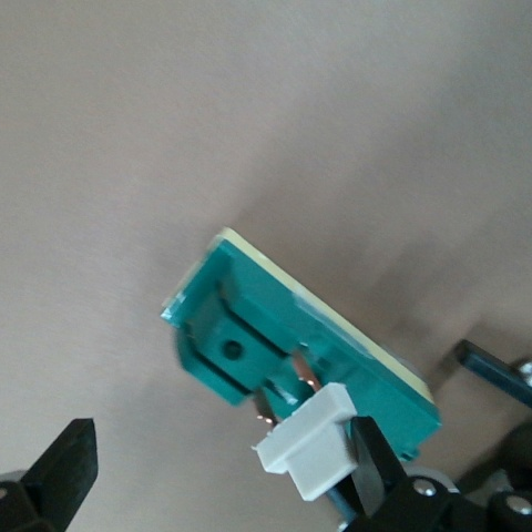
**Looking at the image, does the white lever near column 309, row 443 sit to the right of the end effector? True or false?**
True

